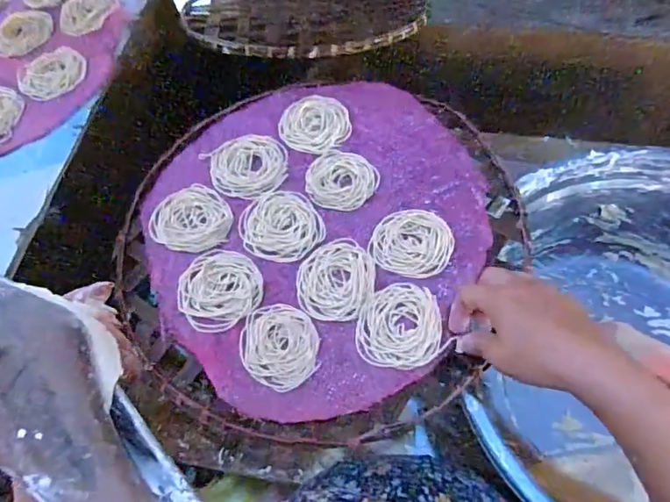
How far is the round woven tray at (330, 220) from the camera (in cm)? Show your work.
Edges: (111, 257), (531, 257)
Actual size: about 40.4 cm
Apparent size = 531 - 111 = 420 px
Focal length: about 500 px
Distance from the camera = focal length * actual size / apparent size = 500 * 40.4 / 420 = 48.1 cm
